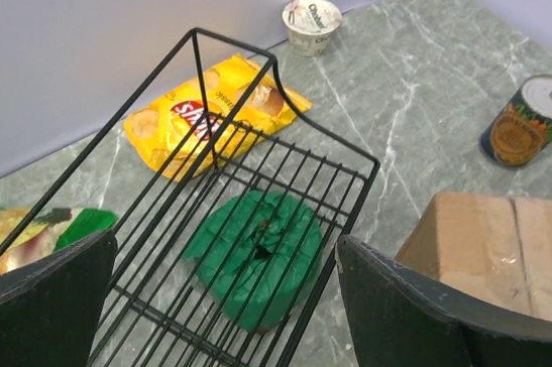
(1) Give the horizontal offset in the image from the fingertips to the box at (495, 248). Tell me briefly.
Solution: Around 18.2 centimeters right.
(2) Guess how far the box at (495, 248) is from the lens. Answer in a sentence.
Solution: The box at (495, 248) sits about 27.0 centimeters away.
